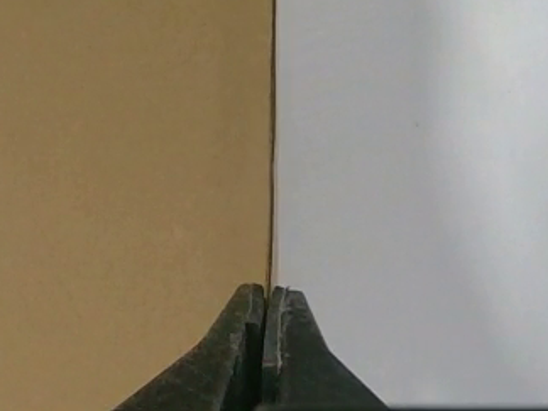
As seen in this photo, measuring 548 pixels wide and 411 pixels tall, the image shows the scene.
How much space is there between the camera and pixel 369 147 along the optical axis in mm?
319

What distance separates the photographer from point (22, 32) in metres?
0.25

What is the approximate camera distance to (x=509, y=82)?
0.33m

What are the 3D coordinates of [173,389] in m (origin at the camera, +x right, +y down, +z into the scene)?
(-0.012, 0.023, 0.090)

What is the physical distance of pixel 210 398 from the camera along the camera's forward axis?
86 millimetres

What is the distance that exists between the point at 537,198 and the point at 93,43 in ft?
0.69

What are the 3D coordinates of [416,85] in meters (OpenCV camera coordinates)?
(0.063, -0.053, 0.320)

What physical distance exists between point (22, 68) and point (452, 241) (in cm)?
19.4

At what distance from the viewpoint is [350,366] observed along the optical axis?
0.33 meters

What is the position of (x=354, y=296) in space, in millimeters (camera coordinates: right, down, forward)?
(36, 40, 324)

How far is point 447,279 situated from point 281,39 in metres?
0.13

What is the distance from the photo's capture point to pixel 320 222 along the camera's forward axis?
318 millimetres

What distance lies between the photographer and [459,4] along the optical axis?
320 millimetres

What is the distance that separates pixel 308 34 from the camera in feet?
1.01

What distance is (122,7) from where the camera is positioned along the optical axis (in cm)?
23.7

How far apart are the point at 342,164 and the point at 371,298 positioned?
0.200ft

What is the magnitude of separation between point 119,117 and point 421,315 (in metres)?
0.17

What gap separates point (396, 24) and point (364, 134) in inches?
1.94
